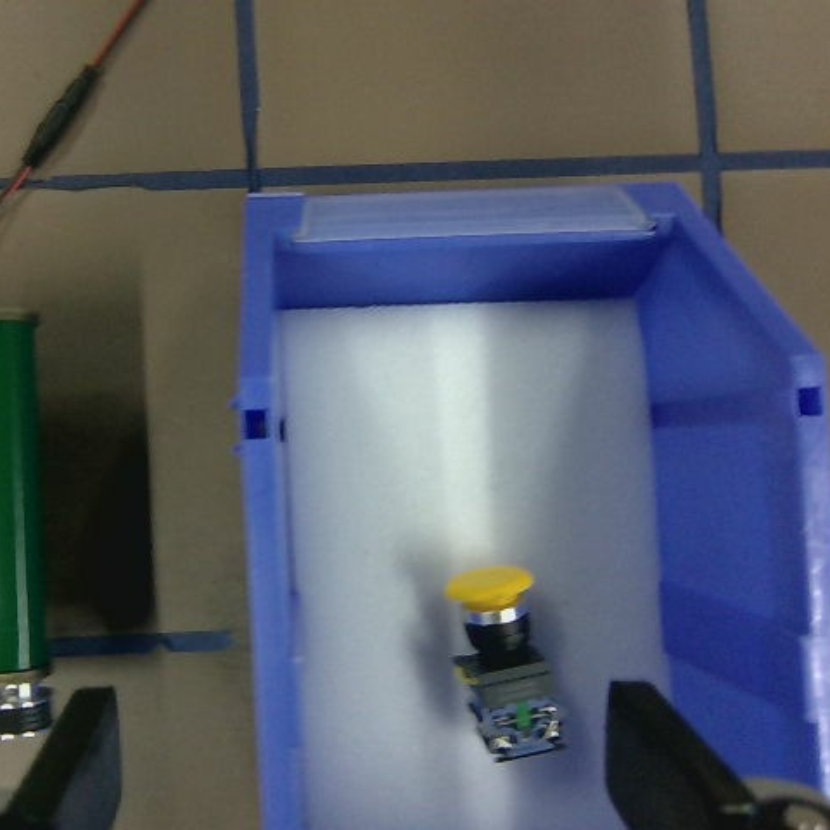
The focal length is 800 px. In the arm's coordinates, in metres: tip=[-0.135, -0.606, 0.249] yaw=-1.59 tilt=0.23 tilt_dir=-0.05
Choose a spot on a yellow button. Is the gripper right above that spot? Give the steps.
Yellow button: pixel (490, 588)
Spot straight below the gripper: (324, 590)
Gap right in the picture: about 0.073 m
Gap up in the picture: about 0.002 m
Picture right, in the arm's axes = (cos(yaw), sin(yaw)) = (cos(-1.59), sin(-1.59)) = (-0.019, -1.000)
Picture up, in the arm's axes = (-sin(yaw), cos(yaw)) = (1.000, -0.019)
Move = gap right * picture right + gap up * picture up = 0.073 * (-0.019, -1.000) + 0.002 * (1.000, -0.019) = (0.001, -0.073) m
New position = tip + move = (-0.135, -0.606) + (0.001, -0.073) = (-0.134, -0.679) m
Length of the move = sqrt(0.001^2 + (-0.073)^2) = 0.073 m
Lined up (within 0.02 m)? 0.073 >= 0.02, so no
